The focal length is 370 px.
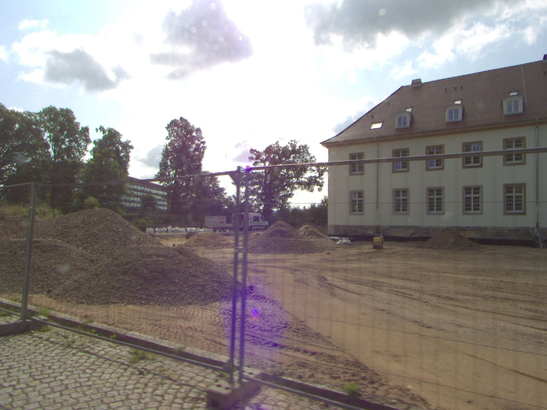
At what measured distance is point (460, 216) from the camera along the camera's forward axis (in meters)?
33.8

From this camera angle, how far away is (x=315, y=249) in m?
23.8

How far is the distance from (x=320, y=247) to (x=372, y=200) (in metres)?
12.0

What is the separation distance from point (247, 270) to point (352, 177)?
26139 mm

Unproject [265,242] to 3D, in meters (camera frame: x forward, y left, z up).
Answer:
(23.47, 0.54, -2.33)

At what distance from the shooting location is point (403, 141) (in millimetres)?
36407

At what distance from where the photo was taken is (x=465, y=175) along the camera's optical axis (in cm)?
3372

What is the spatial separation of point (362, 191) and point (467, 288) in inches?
1079

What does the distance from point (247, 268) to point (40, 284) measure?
316 inches

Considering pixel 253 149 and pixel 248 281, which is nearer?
pixel 248 281

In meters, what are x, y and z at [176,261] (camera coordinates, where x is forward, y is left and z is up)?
(9.25, 2.50, -1.41)

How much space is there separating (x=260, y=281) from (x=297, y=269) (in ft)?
10.7

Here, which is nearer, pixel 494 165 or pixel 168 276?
pixel 168 276

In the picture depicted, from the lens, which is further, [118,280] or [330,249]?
[330,249]

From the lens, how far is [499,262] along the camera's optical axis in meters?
18.7

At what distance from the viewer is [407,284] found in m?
11.8

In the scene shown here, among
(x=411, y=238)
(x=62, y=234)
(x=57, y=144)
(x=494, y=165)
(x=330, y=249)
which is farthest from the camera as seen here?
(x=57, y=144)

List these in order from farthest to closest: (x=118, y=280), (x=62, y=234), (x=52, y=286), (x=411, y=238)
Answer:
1. (x=411, y=238)
2. (x=62, y=234)
3. (x=52, y=286)
4. (x=118, y=280)

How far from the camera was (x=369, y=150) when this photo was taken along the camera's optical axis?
38.0 metres

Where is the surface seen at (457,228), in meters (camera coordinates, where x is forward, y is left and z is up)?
(33.84, -16.24, -2.05)

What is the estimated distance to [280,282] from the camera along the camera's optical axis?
11683 millimetres

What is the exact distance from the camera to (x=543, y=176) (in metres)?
31.1

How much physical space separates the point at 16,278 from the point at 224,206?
56.4 metres
